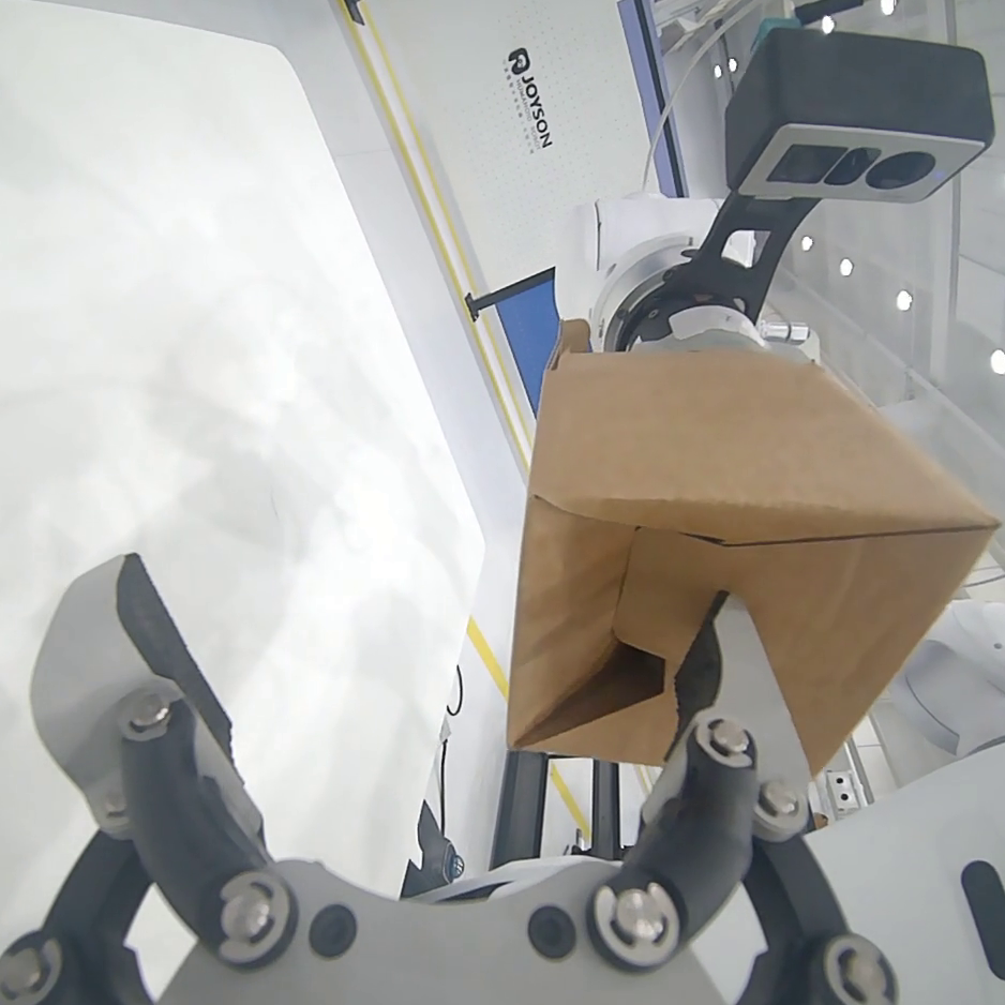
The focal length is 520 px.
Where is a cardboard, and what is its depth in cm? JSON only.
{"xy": [681, 477], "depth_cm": 10.3}
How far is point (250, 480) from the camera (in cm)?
33.7
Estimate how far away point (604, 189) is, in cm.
236.7
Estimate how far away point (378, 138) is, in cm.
223.1
